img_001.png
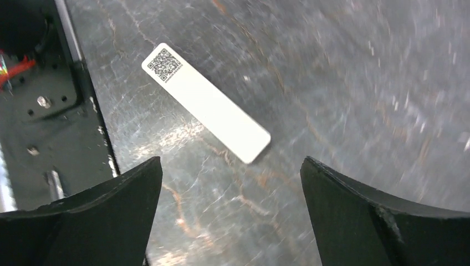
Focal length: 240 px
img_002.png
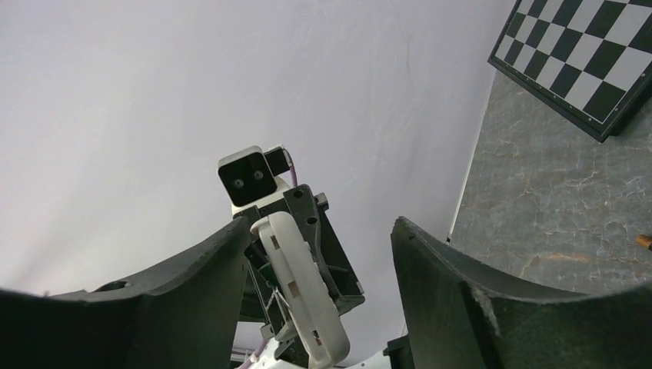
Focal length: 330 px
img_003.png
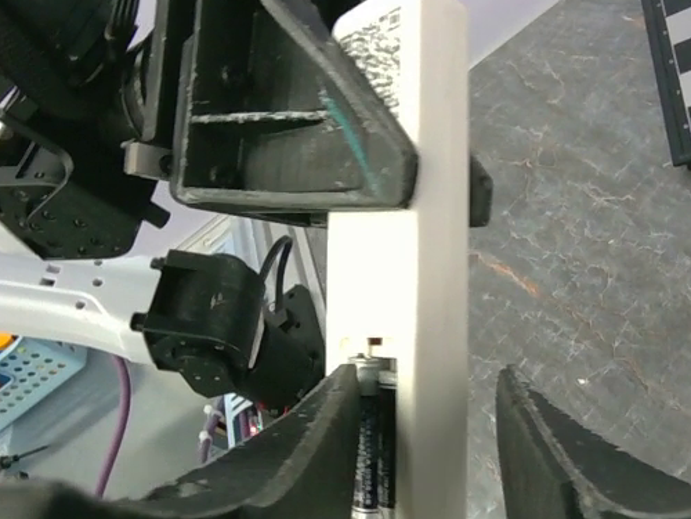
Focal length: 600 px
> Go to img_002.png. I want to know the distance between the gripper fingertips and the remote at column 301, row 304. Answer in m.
Around 0.048 meters to the remote at column 301, row 304.
